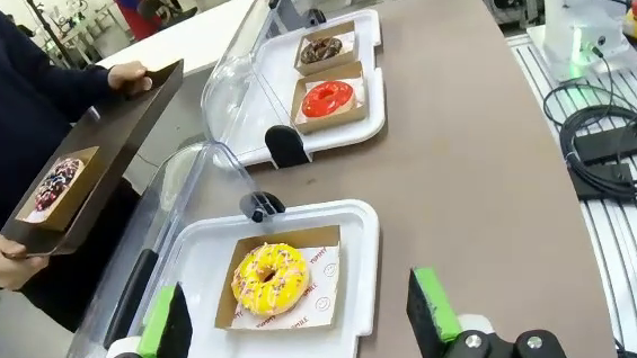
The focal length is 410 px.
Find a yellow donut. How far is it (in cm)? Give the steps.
Location: (271, 278)
Edges: (247, 309), (295, 248)
Span in the image = sqrt((295 - 247)^2 + (309 - 248)^2) = 78 px
Actual span: about 9.2 cm
Distance = focal length * actual span / span in the image = 410 * 9.2 / 78 = 48.4 cm
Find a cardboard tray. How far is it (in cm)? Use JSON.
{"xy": [96, 127], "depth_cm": 63.7}
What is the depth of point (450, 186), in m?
0.492
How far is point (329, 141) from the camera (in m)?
0.608
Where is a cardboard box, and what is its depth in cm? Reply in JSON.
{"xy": [313, 312], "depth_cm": 43.3}
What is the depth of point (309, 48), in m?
0.846
